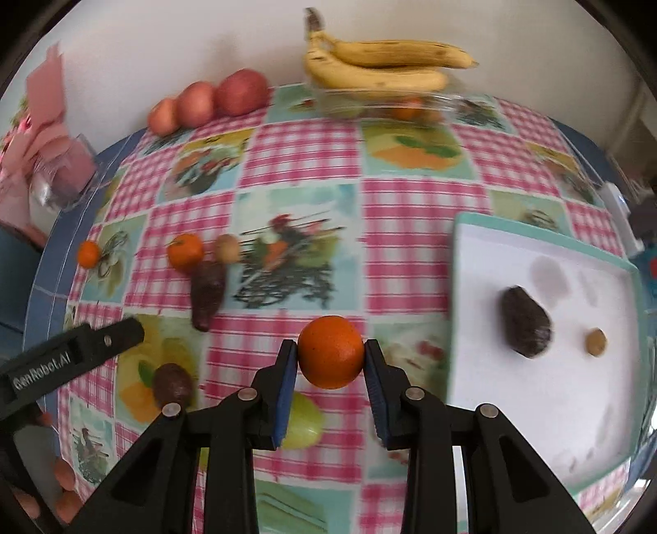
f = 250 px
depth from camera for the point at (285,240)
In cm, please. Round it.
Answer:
21
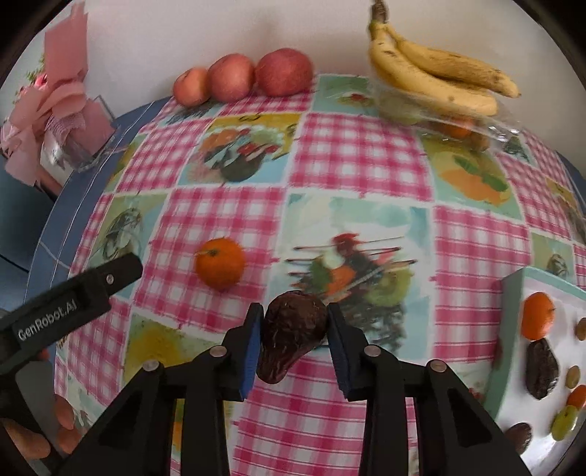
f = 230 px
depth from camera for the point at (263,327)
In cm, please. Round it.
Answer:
11
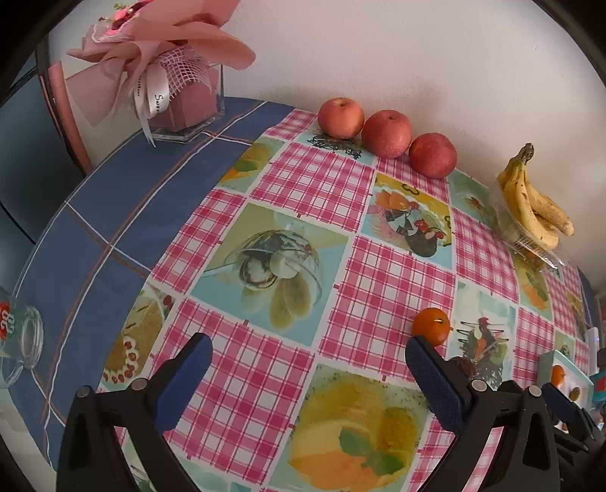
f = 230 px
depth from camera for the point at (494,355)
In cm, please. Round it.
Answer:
19
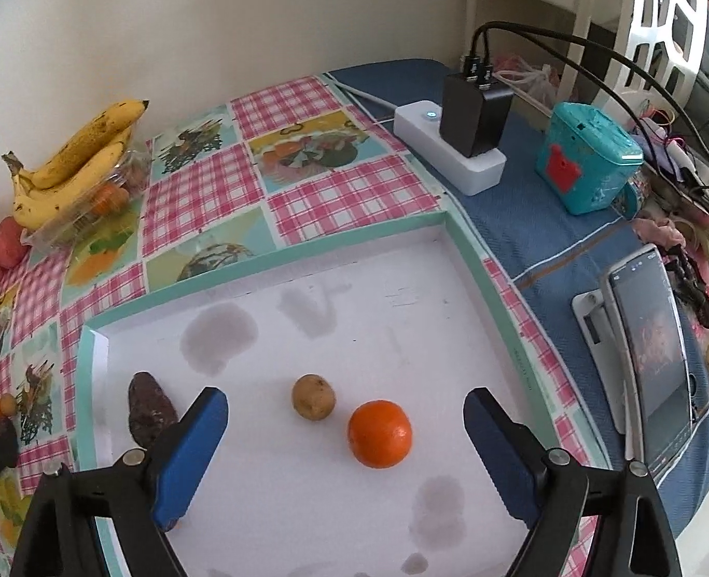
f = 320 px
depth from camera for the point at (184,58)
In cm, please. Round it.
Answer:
30
